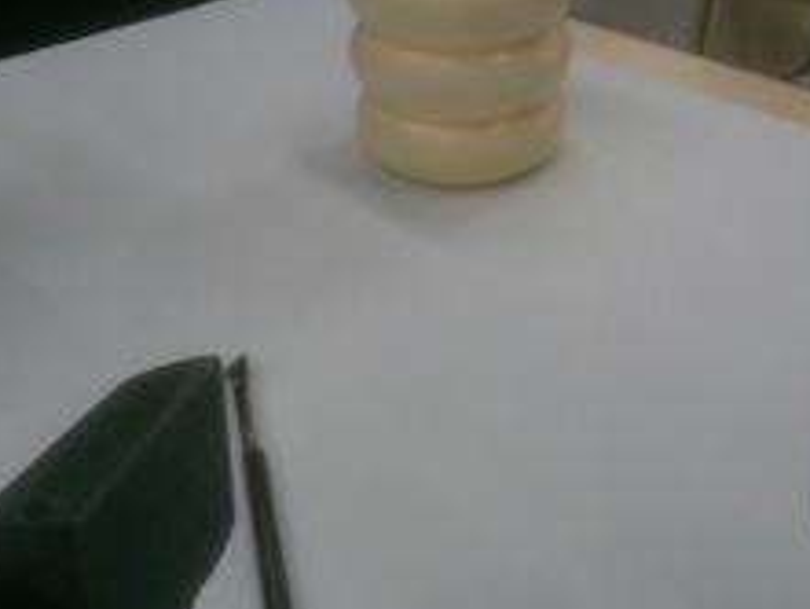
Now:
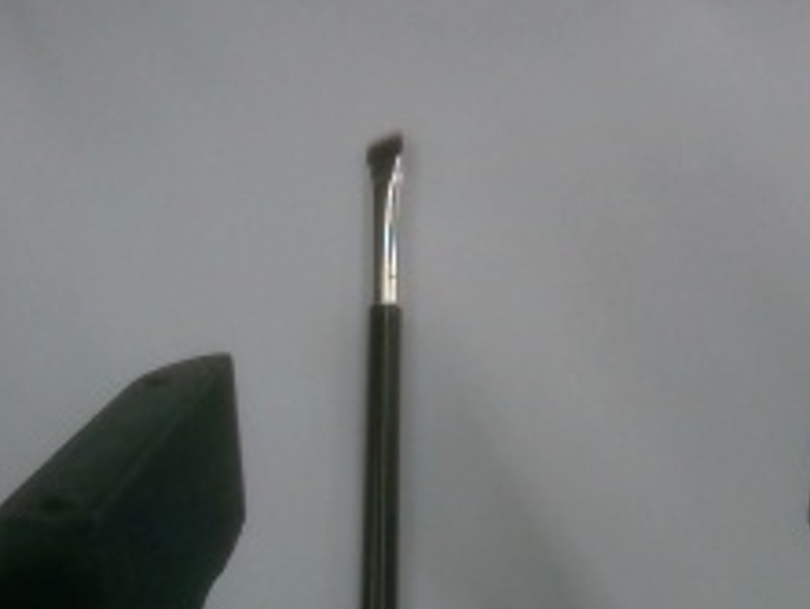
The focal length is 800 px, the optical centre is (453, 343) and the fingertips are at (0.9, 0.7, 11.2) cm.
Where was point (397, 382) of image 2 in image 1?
[270, 498]
